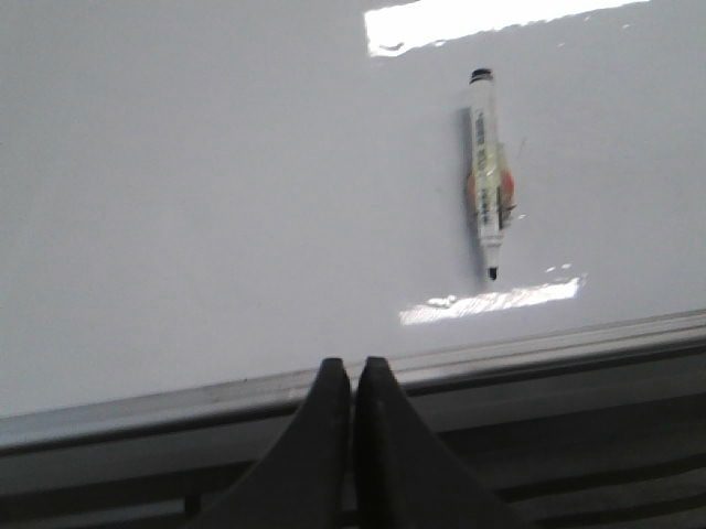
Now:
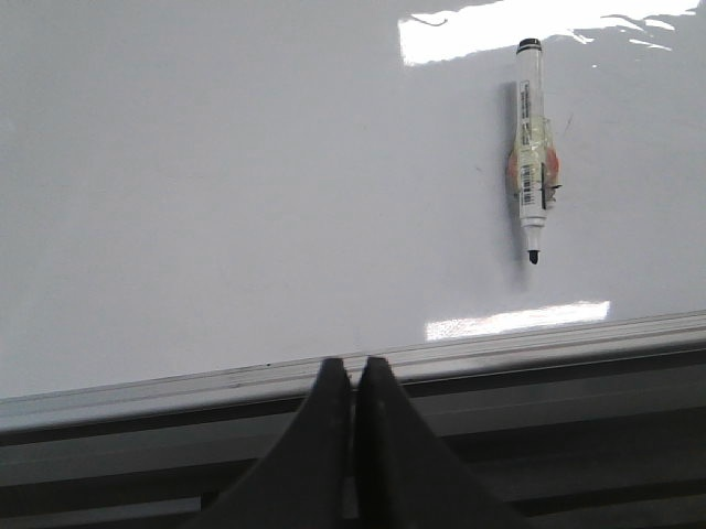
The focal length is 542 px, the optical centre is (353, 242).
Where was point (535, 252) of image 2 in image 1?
[494, 270]
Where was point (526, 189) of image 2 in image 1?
[484, 210]
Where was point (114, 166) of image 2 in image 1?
[90, 192]
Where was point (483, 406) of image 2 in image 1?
[449, 410]
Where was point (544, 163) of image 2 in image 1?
[499, 187]
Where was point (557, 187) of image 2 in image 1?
[513, 208]
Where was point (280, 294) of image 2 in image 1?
[256, 312]
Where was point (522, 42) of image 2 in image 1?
[475, 72]
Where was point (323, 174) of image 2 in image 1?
[294, 196]
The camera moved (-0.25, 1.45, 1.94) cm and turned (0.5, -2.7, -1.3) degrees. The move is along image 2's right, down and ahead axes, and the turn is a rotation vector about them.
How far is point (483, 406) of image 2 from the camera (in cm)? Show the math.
Match in image 1: (449, 410)
Lens distortion: small
With the camera's turn undone = (449, 410) rotated by (-0.5, 2.7, 1.3) degrees = (472, 419)
Disparity in y = 419 - 406 = 13 px
Pixels from centre = 419 - 242 = 177 px
Depth = (focal length * move down - pixels from centre * move ahead) / disparity = (542 * 1.45 - 177 * 1.94) / 13 = (785.9 - 343.38) / 13 = 442.52 / 13 = 34.0 cm
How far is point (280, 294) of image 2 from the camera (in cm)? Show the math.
Match in image 1: (256, 312)
Lens distortion: small
With the camera's turn undone = (256, 312) rotated by (-0.5, 2.7, 1.3) degrees = (280, 314)
Disparity in y = 314 - 294 = 20 px
Pixels from centre = 314 - 242 = 72 px
Depth = (focal length * move down - pixels from centre * move ahead) / disparity = (542 * 1.45 - 72 * 1.94) / 20 = (785.9 - 139.68) / 20 = 646.22 / 20 = 32.3 cm
